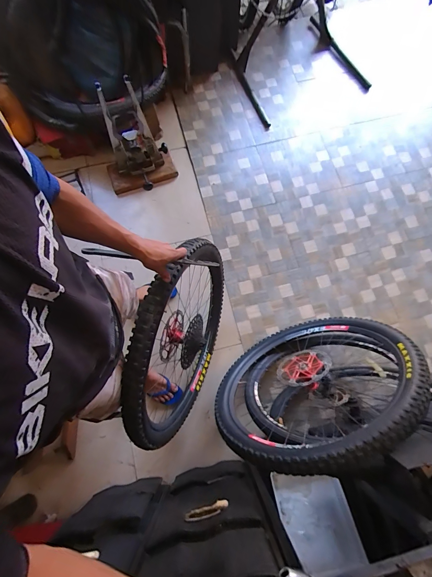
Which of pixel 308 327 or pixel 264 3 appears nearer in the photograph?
pixel 308 327

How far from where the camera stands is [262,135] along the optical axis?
1.757m

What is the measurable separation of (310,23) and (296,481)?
2608 millimetres

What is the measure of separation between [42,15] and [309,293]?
67.81 inches

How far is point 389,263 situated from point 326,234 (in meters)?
0.361

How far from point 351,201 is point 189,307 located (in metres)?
1.161

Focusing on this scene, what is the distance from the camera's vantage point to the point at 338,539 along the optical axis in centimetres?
101.4

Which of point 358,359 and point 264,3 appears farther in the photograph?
point 264,3

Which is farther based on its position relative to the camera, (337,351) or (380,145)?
(380,145)

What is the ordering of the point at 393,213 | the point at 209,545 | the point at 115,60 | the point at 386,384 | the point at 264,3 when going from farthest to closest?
the point at 264,3 → the point at 393,213 → the point at 115,60 → the point at 386,384 → the point at 209,545

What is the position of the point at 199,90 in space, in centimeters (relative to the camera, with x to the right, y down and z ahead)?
(-10.1, -120.8, 179.5)

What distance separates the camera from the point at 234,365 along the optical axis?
4.298ft

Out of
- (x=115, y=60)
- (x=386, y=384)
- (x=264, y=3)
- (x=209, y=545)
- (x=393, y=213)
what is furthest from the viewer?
(x=264, y=3)

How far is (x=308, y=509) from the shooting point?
1.094 metres

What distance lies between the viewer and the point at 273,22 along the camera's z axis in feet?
6.078

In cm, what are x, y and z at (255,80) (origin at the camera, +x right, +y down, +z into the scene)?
(25.1, -131.8, 186.3)

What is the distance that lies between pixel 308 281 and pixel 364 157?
32.91 inches

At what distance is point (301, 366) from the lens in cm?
107.0

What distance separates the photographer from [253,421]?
3.383ft

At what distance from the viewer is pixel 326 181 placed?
5.434ft

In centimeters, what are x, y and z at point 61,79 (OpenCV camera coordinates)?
(-72.7, -98.7, 138.5)

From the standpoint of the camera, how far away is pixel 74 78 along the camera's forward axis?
4.537 ft

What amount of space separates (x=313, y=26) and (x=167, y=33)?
3.438 feet
